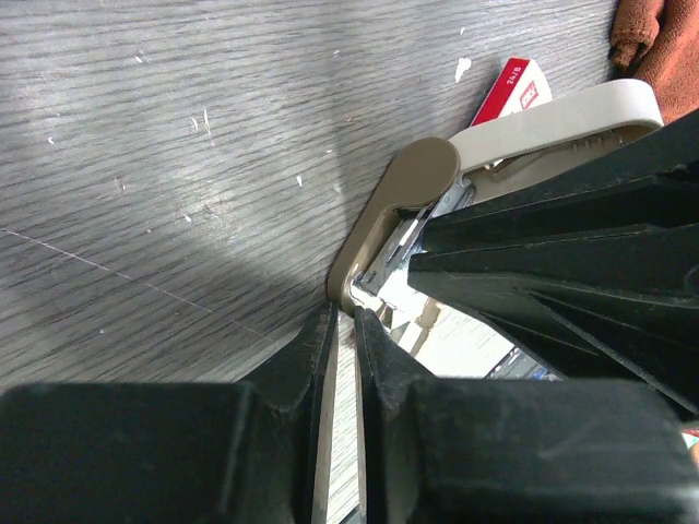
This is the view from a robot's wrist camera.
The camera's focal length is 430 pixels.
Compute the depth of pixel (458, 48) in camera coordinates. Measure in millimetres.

About 155 millimetres from the camera.

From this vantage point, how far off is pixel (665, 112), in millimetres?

Depth: 258 millimetres.

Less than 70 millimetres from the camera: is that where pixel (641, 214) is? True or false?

False

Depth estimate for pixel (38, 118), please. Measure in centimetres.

It's about 8 centimetres away.

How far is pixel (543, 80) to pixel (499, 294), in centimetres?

approx 11 centimetres

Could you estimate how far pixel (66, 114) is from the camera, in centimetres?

The depth is 8 centimetres.

